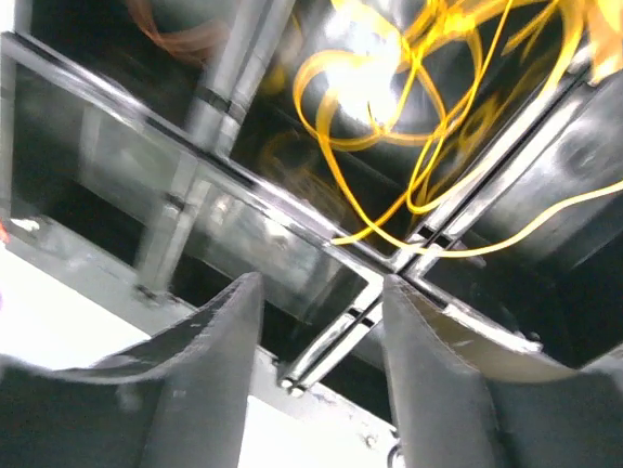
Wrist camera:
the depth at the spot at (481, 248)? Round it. 28 cm.
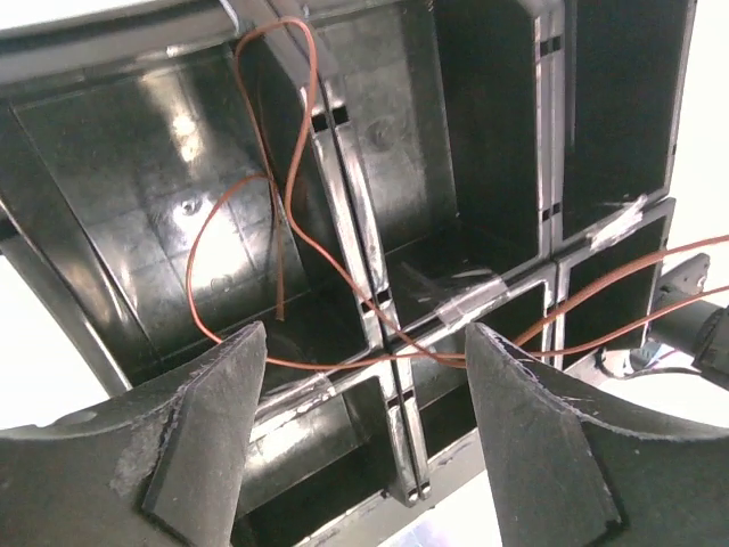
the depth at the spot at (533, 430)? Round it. 9 cm.
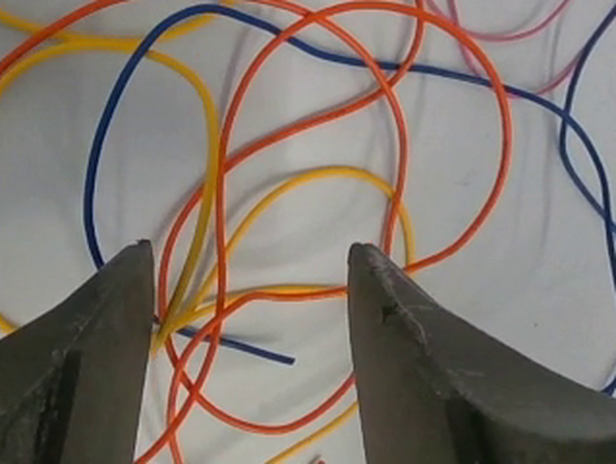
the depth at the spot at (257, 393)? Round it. 20 cm.
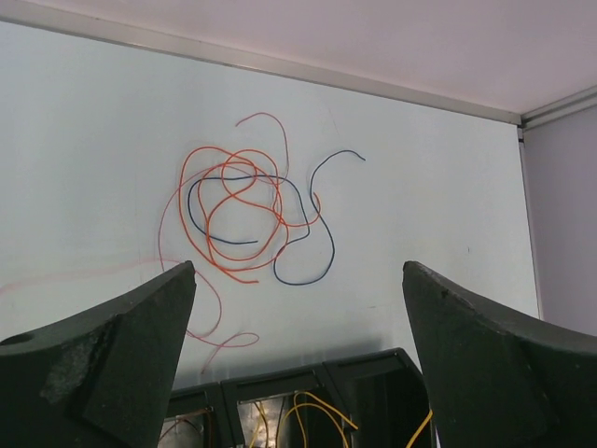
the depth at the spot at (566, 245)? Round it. 70 cm.
